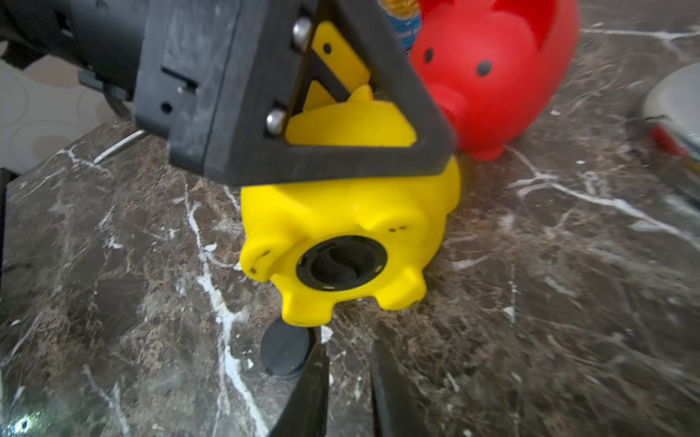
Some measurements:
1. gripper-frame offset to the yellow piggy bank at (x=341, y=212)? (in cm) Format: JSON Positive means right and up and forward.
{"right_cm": -0.4, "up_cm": 4.6, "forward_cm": 2.6}
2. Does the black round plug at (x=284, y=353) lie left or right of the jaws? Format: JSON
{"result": "left"}
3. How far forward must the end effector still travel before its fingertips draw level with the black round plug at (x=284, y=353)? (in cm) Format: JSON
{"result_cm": 3.8}
